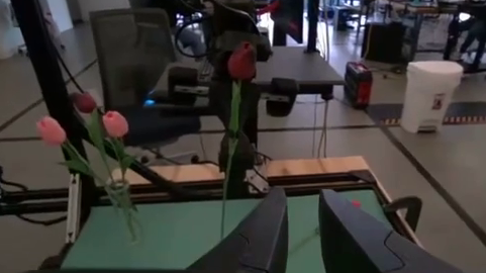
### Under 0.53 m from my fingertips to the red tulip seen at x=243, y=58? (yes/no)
yes

